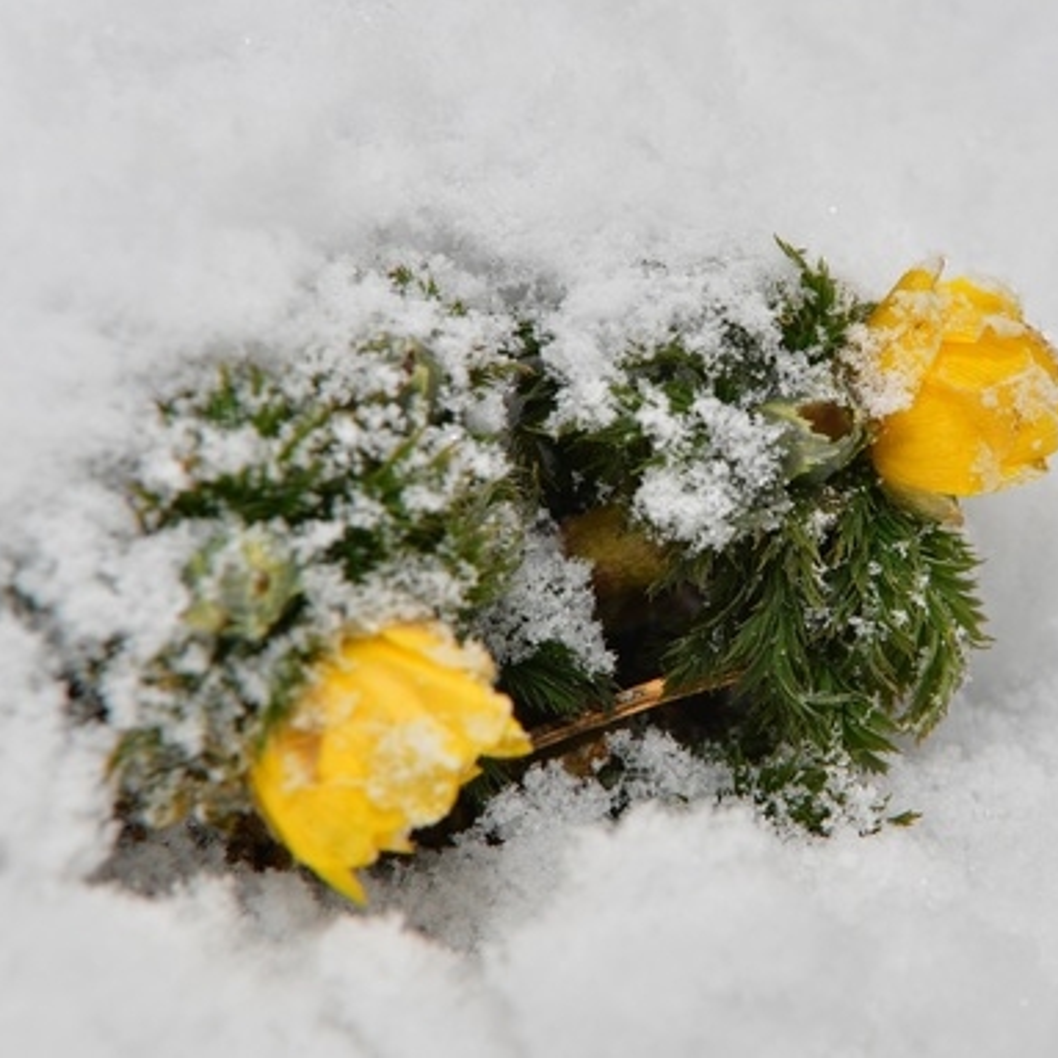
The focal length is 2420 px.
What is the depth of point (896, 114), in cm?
33.9
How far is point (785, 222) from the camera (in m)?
0.313
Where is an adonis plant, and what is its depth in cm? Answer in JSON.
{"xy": [564, 545], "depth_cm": 30.4}
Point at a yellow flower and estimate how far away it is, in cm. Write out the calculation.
Pixel: (379, 747)
Edge pixels: (283, 843), (482, 650)
Size in the image = √((482 - 283)² + (843 - 650)²) = 277 px
Actual size ≈ 2.9 cm
Distance from the camera = focal length × actual size / size in the image = 2420 × 2.9 / 277 = 25.3 cm
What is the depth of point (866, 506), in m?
0.292
